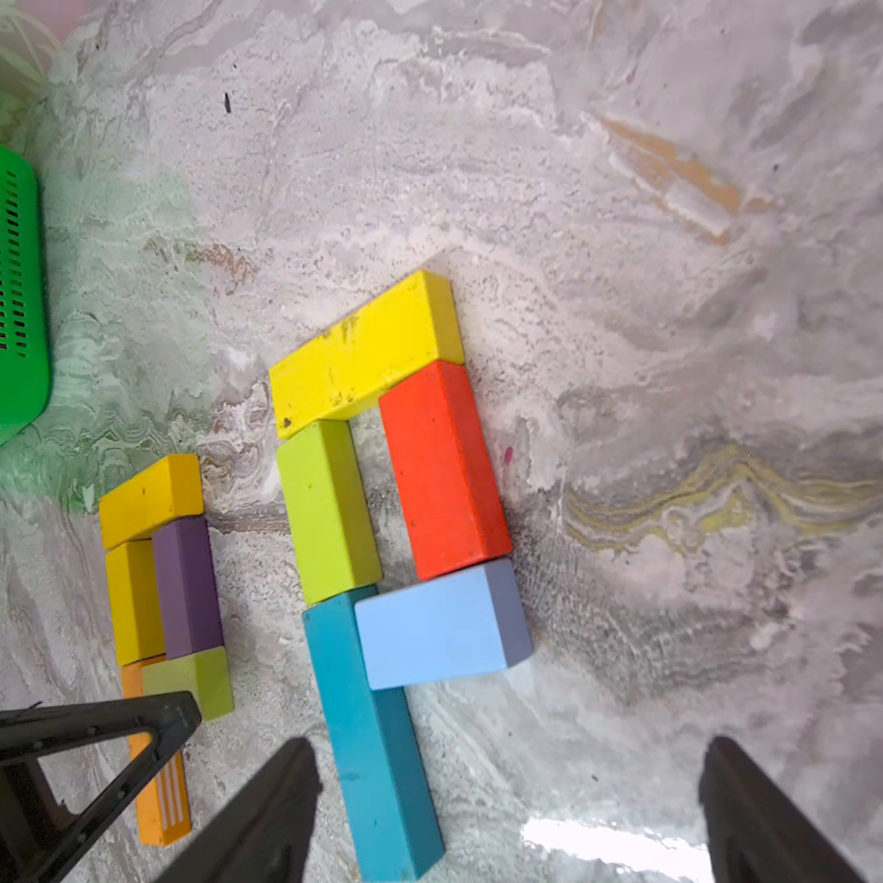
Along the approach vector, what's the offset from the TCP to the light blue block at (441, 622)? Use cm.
6.5 centimetres
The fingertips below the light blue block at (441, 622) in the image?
yes
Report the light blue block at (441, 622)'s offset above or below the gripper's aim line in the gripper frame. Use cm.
down 2.6 centimetres
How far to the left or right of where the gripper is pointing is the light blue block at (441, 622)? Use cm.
left 2.0 centimetres
